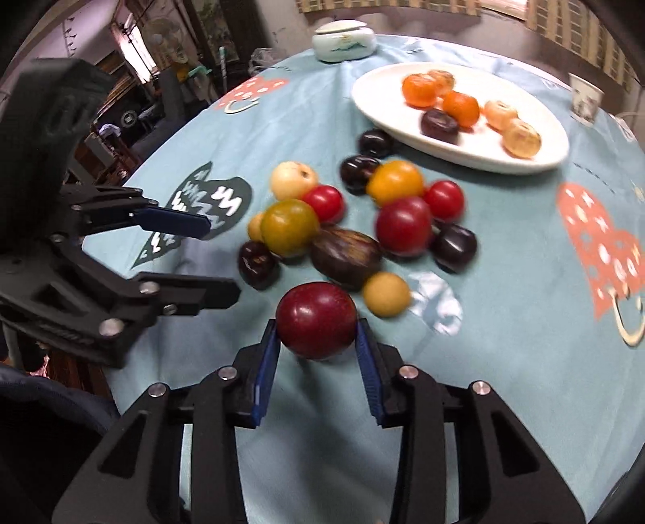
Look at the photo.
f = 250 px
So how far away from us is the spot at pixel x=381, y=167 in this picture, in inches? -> 6.5 inches from the camera.
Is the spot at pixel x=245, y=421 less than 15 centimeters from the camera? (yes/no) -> Yes.
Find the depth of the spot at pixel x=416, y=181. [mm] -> Around 155 millimeters.
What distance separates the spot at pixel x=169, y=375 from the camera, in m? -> 0.150 meters.
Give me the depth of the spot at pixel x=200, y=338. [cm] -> 16.2 centimeters from the camera.
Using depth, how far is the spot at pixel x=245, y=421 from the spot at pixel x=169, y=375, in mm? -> It's about 133 millimeters.
